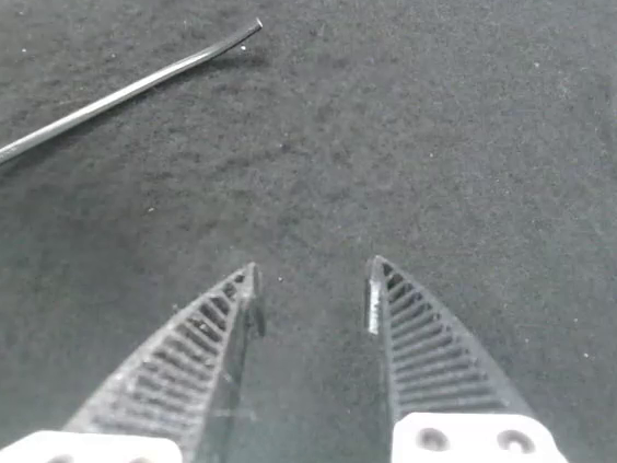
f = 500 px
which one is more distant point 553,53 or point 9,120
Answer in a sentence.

Point 553,53 lies farther out.

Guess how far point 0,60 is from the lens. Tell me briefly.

Roughly 18.5 cm from the viewpoint.

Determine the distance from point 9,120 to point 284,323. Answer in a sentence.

It comes to 12.2 cm.

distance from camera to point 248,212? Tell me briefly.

About 17.6 cm.

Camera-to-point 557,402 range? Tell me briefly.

16.7 cm or so.

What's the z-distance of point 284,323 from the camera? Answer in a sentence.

The camera is 16.5 cm from point 284,323.

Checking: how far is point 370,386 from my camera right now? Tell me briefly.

16.2 cm, roughly.

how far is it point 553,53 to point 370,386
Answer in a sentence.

That's roughly 16.4 cm.

